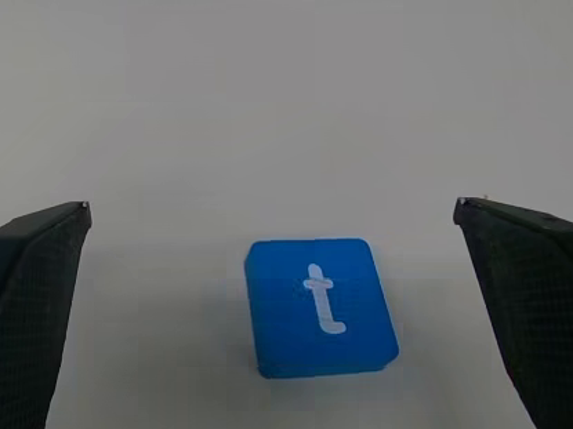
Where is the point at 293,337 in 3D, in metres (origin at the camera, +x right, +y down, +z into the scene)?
(0.001, 0.027, 0.125)

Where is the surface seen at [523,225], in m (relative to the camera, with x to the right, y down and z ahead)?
(0.036, 0.001, 0.088)

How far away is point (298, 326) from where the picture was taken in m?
0.126

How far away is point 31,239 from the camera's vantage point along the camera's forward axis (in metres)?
0.072

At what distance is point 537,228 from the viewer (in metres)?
0.084

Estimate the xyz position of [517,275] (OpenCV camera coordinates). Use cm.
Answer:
(3.6, 0.9, 9.1)

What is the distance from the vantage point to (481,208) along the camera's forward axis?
0.100 meters

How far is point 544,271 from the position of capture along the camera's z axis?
83mm

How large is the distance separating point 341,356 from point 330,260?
23mm

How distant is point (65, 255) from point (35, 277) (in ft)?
0.046

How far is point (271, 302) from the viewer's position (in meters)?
0.127

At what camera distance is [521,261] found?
0.089 m

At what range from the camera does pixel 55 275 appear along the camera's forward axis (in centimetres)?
8.0

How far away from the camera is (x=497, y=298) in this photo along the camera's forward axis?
0.317 ft
